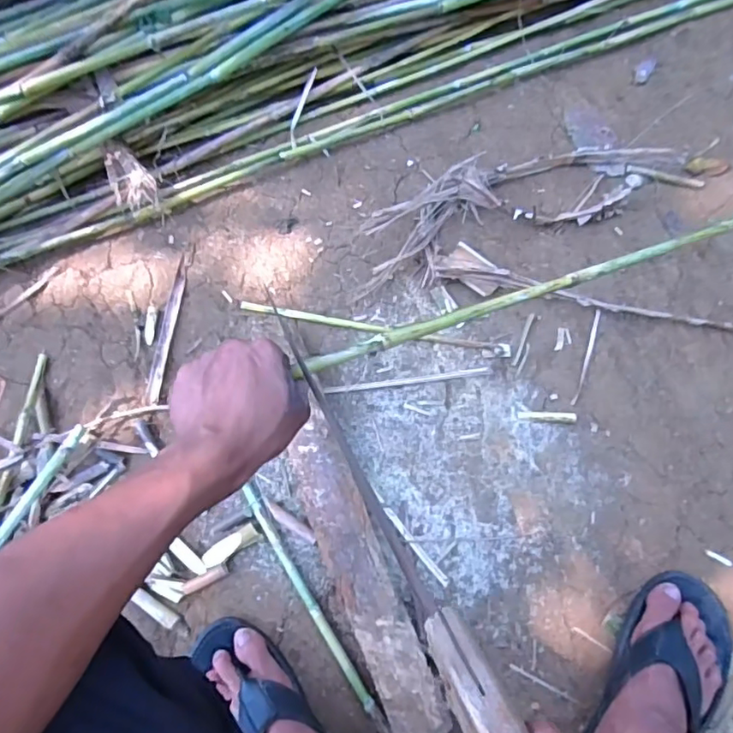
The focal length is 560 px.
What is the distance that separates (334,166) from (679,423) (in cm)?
60.9

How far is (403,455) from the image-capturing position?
28.02 inches

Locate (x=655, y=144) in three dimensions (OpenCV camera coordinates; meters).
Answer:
(0.447, -0.344, 0.871)

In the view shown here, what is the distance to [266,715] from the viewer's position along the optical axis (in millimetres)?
554

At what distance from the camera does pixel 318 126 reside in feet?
2.920

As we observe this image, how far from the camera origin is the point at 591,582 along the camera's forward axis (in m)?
0.654

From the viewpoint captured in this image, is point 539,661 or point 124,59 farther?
point 124,59

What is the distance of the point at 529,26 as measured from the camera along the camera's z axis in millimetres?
918

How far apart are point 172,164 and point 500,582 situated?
0.739 meters

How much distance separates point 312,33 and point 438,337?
50.0cm

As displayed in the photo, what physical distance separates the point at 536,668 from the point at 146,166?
84.7cm

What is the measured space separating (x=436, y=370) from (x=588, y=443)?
0.213 meters

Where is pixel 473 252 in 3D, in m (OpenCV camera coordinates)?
(0.149, -0.158, 0.780)

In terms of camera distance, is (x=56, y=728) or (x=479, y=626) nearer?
(x=56, y=728)

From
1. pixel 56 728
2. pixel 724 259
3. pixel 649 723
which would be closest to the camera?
pixel 56 728

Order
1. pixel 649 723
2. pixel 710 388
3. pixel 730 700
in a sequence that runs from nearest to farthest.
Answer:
pixel 649 723 → pixel 730 700 → pixel 710 388

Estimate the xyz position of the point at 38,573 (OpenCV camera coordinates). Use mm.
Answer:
(-151, 95, 259)

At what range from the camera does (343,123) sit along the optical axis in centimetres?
88.3

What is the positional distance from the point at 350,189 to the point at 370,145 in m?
0.085

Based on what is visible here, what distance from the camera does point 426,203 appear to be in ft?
2.579

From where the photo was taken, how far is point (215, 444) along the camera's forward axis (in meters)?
0.357

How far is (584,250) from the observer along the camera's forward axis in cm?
81.7

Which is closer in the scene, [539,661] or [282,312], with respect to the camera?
[539,661]
